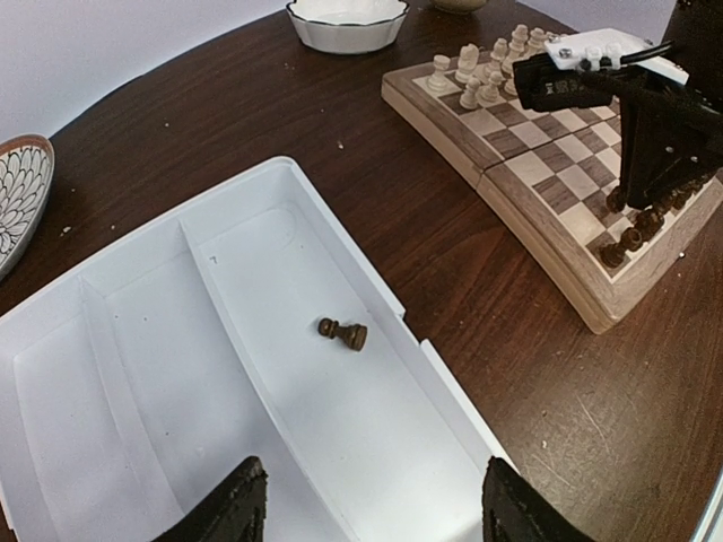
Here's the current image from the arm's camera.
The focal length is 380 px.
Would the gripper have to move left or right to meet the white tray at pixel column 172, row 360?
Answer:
Left.
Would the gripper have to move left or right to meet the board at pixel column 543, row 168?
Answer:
Right.
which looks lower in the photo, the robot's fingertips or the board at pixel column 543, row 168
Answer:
The robot's fingertips.
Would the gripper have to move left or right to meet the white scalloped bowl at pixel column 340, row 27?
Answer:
Left.
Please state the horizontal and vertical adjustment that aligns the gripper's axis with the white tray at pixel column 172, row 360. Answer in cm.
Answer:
Left 12.5 centimetres, down 4.3 centimetres.
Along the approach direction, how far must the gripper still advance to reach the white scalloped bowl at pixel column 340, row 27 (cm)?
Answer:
Roughly 34.4 centimetres.
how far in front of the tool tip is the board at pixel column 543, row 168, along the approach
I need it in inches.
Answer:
Roughly 8.6 inches.
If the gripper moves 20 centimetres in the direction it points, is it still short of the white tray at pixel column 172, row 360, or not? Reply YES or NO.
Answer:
NO.
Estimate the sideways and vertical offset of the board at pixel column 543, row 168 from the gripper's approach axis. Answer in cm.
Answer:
Right 13.1 centimetres, up 5.7 centimetres.
